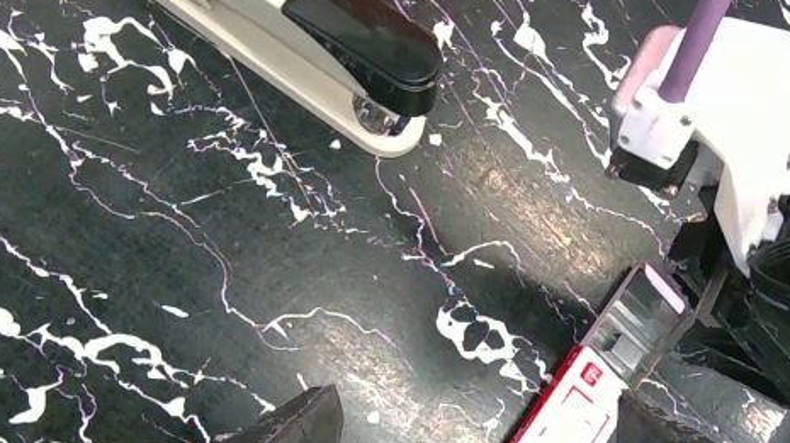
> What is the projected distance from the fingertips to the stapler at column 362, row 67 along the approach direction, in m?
0.157
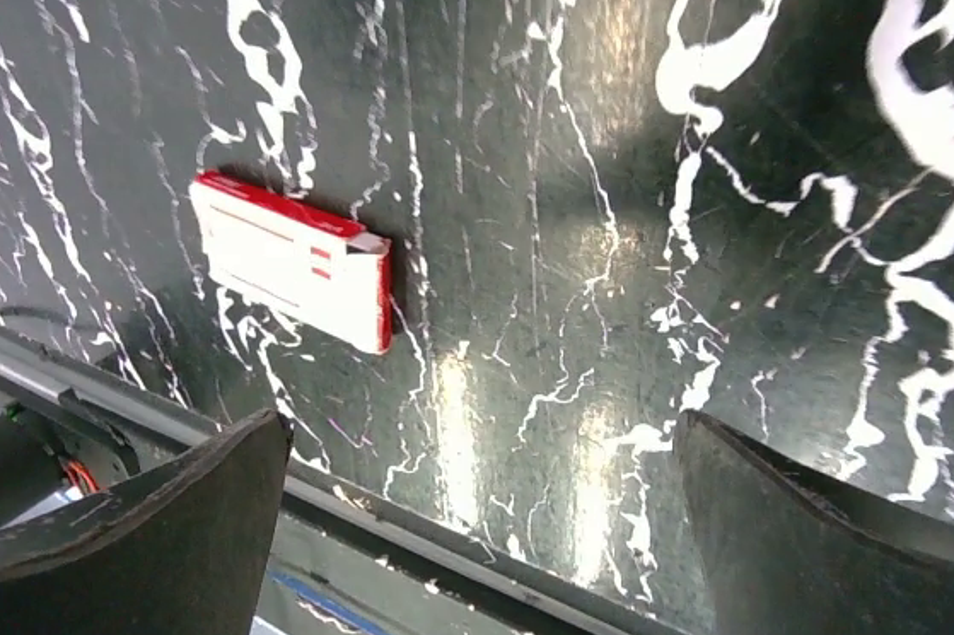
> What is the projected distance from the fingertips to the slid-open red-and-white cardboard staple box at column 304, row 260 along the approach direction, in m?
0.077
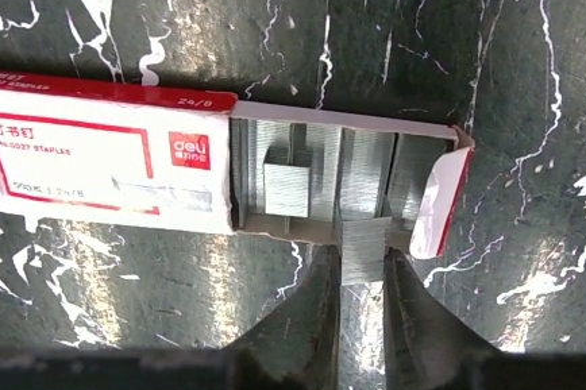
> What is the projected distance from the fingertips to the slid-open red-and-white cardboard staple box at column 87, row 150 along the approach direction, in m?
0.013
